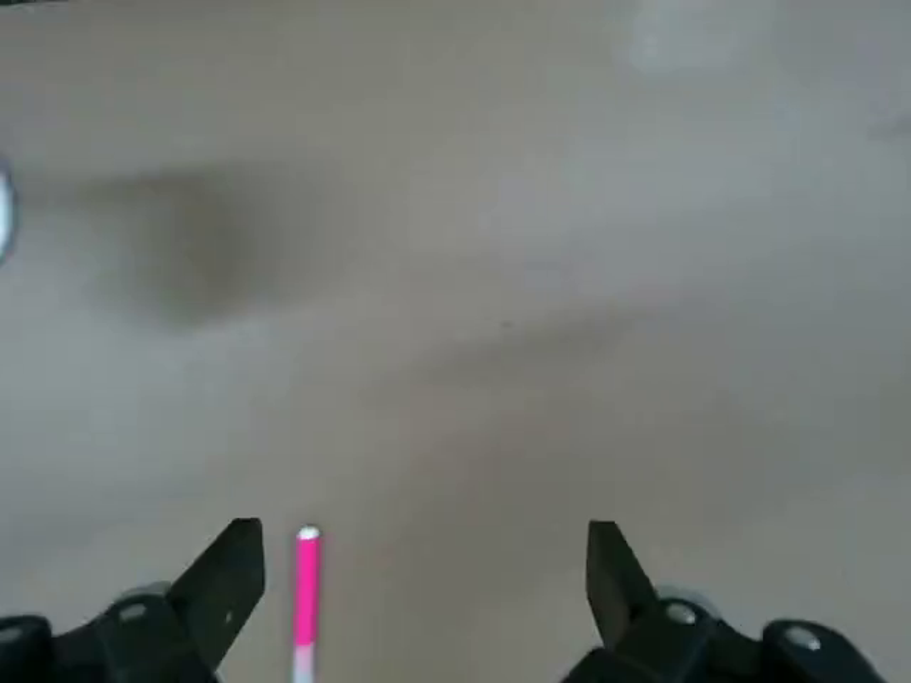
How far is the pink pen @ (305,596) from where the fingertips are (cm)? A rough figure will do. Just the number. 35
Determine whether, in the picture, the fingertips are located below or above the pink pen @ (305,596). above
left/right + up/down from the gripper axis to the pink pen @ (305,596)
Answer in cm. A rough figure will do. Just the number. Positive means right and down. -12, 19
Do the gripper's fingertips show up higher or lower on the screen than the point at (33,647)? higher
